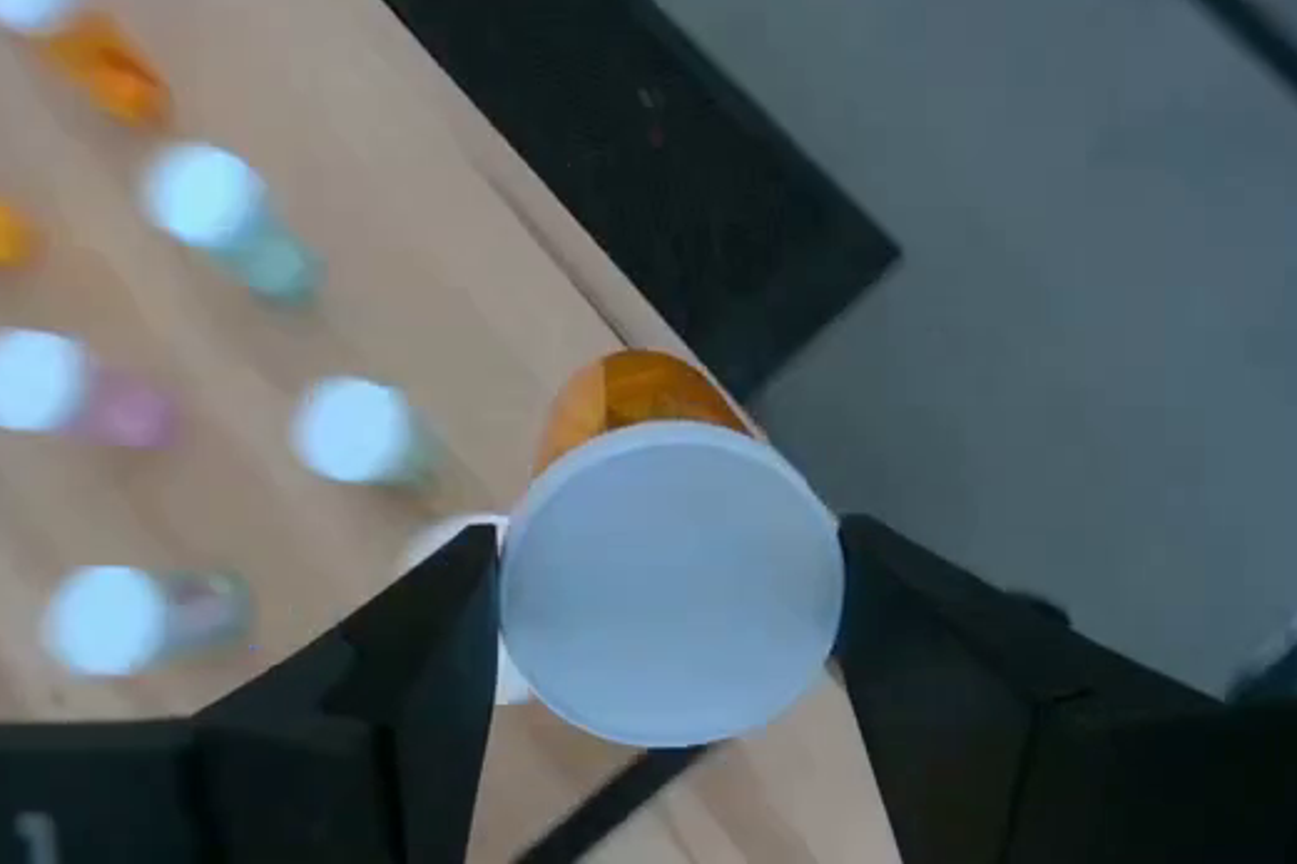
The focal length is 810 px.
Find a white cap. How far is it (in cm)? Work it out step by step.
Position in the image: (28, 367)
Edge pixels: (24, 329), (24, 429)
Size in pixels = 429 - 329 = 100 px
Real size ≈ 2.7 cm
Depth = focal length · real size / size in pixels = 810 · 2.7 / 100 = 21.9 cm
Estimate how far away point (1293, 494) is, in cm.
121.6
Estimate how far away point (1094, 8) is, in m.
1.355
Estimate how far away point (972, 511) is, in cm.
120.8
